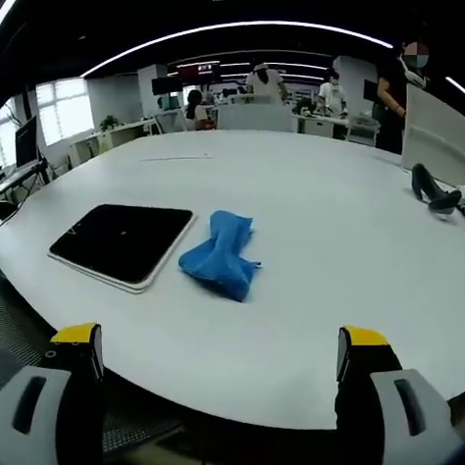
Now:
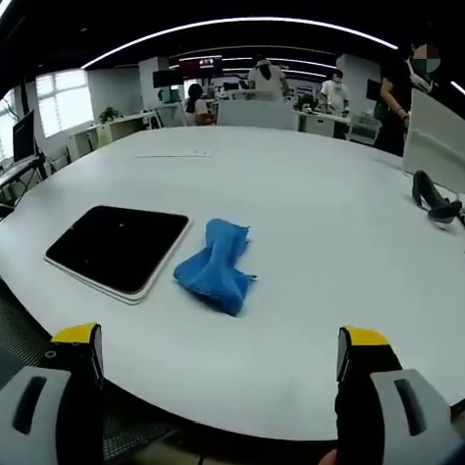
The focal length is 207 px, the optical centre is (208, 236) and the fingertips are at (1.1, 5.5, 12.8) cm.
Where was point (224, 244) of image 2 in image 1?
[228, 234]
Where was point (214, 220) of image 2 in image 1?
[218, 212]
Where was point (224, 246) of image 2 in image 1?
[228, 236]
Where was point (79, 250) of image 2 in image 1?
[83, 245]
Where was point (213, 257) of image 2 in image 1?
[218, 246]
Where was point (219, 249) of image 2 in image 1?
[224, 239]
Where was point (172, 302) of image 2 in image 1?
[177, 290]
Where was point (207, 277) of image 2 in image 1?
[212, 263]
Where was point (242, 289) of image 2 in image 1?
[248, 275]
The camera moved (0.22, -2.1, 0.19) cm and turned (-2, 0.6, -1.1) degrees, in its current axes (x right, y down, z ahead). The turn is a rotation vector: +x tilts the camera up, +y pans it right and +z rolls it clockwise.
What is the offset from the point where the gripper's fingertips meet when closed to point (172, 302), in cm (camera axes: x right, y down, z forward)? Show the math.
Match in image 1: (177, 290)
Lens distortion: too large to triangulate
Depth by eye ≈ 21.0 cm
Right of the camera ≈ -3.9 cm
Down from the camera ≈ 7.0 cm
From the fingertips = (right, down, depth) - fingertips = (-3.9, 7.0, 21.0) - (1.1, 5.5, 12.8) = (-5.0, 1.5, 8.2) cm
Would closing now pinch that exact spot? no
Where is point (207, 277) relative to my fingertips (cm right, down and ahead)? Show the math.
Match in image 1: (212, 263)
Lens distortion: small
Corrected for the turn = (212, 263) rotated by (2, -0.6, 1.1) degrees = (209, 256)
Disparity in y = 256 - 277 = -21 px
Pixels from centre = 256 - 236 = 20 px
Depth = (focal length · move down - pixels from centre · move ahead) / disparity = (207 · (-2.1) - 20 · 0.19) / (-21) = (-434.7 - 3.8) / (-21) = -438.5 / (-21) = 20.9 cm
Right of the camera = (x - centre x) · depth / focal length = (207 - 208) · 20.9 / 207 = -0.1 cm
Down from the camera = (y - centre y) · depth / focal length = (277 - 236) · 20.9 / 207 = 4.1 cm
From the fingertips = (right, down, depth) - fingertips = (-0.1, 4.1, 20.9) - (1.1, 5.5, 12.8) = (-1.2, -1.4, 8.1) cm
Would closing now pinch that exact spot? no
